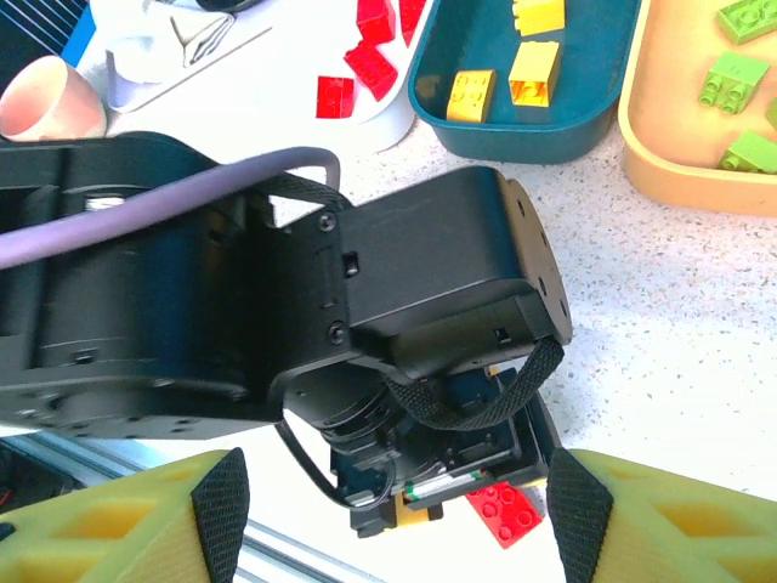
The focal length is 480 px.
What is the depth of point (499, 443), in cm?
21.2
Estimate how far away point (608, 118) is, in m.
0.338
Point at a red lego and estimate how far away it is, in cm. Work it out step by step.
Position in the image: (506, 509)
Endpoints: (485, 523), (525, 494)
Apparent size = √((525 - 485)² + (523 - 494)²) = 49 px
Actual size ≈ 3.1 cm
Distance from the camera = focal length × actual size / apparent size = 480 × 3.1 / 49 = 30.4 cm
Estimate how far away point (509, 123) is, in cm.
41.3
